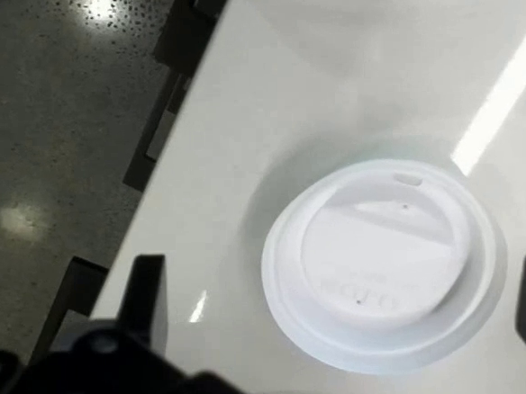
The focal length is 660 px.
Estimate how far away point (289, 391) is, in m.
0.300
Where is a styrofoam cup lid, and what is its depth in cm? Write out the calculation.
Pixel: (382, 269)
Opposite edges: (285, 332), (478, 204)
Span in the image = √((478 − 285)² + (332 − 204)²) = 232 px
Actual span ≈ 9.3 cm
Distance = focal length × actual span / span in the image = 660 × 9.3 / 232 = 26.5 cm
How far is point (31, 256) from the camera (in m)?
1.326
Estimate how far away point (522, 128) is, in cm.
24.7
